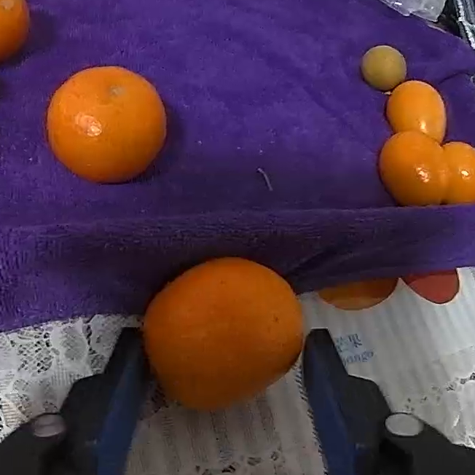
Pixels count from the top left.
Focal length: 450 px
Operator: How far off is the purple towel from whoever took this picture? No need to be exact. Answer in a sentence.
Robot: The distance between the lens and the purple towel is 8 inches.
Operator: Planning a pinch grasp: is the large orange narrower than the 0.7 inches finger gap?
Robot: Nope.
